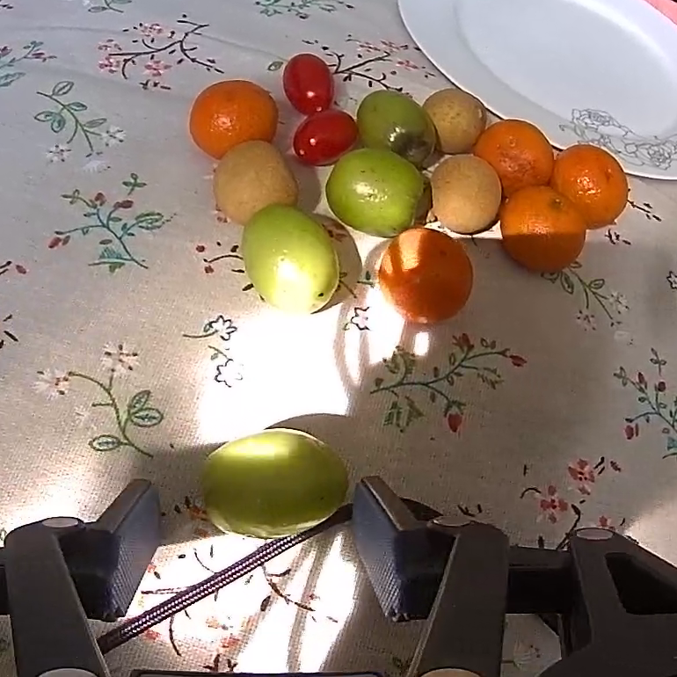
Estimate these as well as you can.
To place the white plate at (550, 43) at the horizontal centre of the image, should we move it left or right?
Left
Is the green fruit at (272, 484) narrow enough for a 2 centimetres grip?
Nope
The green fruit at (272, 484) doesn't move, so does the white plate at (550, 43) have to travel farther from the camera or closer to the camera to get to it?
Closer
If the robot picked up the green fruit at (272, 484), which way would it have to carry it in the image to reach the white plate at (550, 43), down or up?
Up
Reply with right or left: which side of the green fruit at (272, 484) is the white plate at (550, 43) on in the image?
Right
